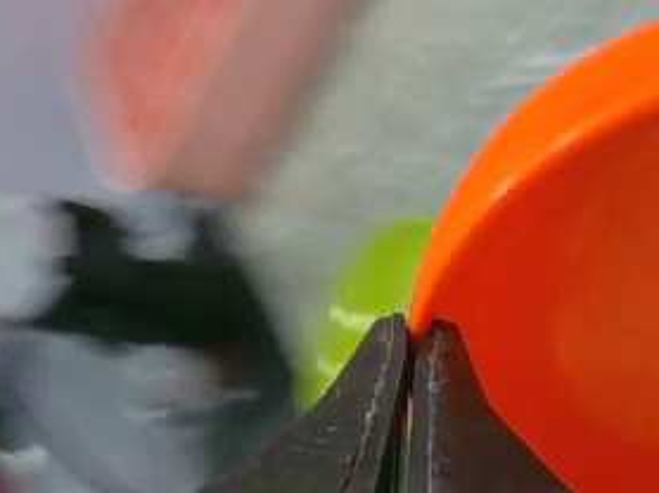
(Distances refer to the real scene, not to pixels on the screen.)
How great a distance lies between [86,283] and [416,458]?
545mm

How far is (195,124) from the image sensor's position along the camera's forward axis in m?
0.673

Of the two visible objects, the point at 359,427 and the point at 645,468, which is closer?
the point at 359,427

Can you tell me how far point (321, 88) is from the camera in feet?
2.286

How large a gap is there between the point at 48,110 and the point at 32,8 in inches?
3.99

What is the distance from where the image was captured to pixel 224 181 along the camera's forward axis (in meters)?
0.710

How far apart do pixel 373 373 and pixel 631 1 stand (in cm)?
41.1

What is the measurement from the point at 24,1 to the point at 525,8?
479 millimetres

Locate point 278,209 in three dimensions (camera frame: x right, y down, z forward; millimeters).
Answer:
(-38, -29, 730)

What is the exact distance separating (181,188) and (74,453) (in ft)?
1.147

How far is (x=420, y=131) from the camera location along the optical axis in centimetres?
59.9

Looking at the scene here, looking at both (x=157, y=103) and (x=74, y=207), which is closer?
(x=74, y=207)

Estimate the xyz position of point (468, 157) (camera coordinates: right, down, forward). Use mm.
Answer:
(83, -53, 551)

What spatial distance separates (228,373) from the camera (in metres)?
0.715

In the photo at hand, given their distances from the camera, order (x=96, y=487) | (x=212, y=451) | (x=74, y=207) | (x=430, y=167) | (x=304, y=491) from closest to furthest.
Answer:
(x=304, y=491), (x=430, y=167), (x=74, y=207), (x=212, y=451), (x=96, y=487)

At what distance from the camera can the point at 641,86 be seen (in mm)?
111

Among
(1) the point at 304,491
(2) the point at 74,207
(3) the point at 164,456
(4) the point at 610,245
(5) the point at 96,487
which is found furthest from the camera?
(5) the point at 96,487

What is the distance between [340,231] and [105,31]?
1.160 feet

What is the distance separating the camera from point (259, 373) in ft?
2.248

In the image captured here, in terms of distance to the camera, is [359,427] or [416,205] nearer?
[359,427]

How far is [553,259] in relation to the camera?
17.3 cm

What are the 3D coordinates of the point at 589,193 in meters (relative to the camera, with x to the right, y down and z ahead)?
(0.047, -0.010, 0.166)

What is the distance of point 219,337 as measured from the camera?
69.0 cm
